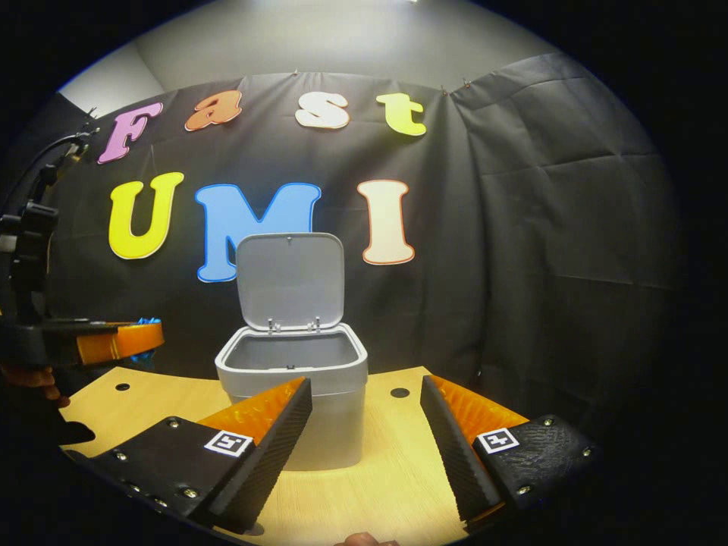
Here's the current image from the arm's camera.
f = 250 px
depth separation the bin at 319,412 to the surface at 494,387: 453 mm
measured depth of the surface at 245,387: 229 mm
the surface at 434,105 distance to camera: 743 mm
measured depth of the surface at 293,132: 613 mm
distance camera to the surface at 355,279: 692 mm
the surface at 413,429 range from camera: 436 mm
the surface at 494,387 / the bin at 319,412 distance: 761 mm
